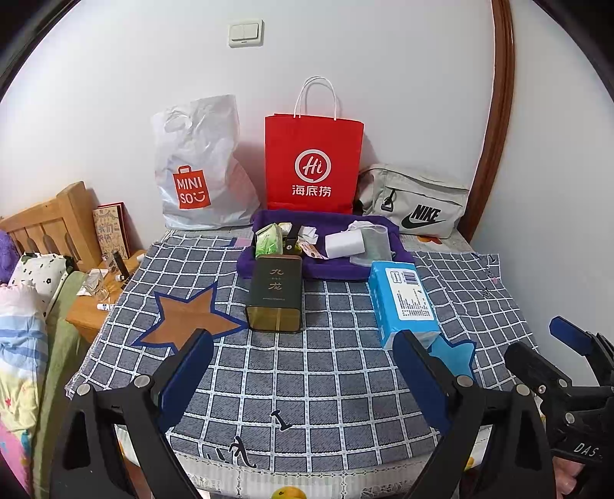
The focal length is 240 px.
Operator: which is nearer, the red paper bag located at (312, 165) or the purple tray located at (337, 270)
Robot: I'd say the purple tray.
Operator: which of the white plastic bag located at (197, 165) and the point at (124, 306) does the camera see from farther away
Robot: My answer is the white plastic bag located at (197, 165).
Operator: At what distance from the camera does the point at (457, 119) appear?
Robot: Its depth is about 519 mm.
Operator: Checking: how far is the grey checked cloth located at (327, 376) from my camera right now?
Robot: The grey checked cloth located at (327, 376) sits about 305 mm away.
